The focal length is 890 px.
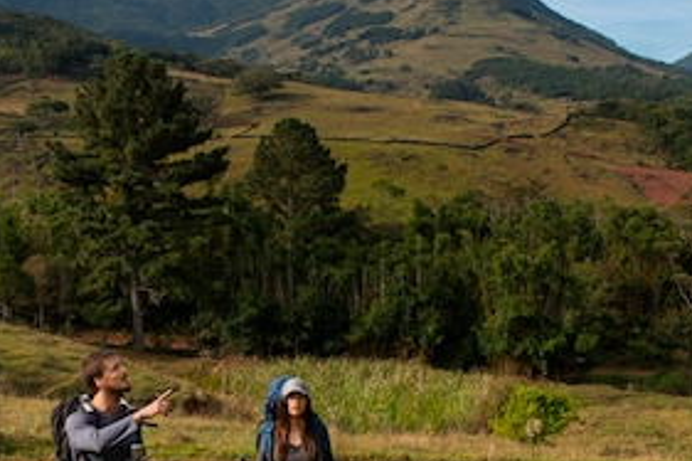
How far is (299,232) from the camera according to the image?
5153cm

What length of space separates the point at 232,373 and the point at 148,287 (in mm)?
19752

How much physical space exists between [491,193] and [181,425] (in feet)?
208

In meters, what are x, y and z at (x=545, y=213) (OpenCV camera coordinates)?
(12.24, -0.97, 54.71)

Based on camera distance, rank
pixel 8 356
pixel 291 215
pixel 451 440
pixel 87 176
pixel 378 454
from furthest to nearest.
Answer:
pixel 291 215
pixel 87 176
pixel 8 356
pixel 451 440
pixel 378 454

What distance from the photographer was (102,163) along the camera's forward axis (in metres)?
44.8

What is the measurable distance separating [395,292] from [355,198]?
27.8 m

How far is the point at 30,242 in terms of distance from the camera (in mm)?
52210

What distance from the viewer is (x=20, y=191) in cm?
7739

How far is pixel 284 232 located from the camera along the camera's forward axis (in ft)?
169

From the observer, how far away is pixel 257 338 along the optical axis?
47.4 m

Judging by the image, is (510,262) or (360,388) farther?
(510,262)

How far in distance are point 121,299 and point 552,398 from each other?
33587 millimetres

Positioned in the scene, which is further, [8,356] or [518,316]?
[518,316]

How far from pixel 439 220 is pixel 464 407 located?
34.9 metres

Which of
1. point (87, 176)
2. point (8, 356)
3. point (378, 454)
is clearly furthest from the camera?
point (87, 176)

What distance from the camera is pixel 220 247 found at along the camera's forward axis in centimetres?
5082

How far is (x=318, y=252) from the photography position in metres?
50.5

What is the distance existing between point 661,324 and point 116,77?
101 ft

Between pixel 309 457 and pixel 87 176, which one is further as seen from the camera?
pixel 87 176

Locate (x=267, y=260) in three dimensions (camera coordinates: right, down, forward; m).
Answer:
(-4.48, 1.76, 50.67)

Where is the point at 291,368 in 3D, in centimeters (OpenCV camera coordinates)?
(-161, 412, 2612)

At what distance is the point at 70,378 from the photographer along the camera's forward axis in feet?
84.9
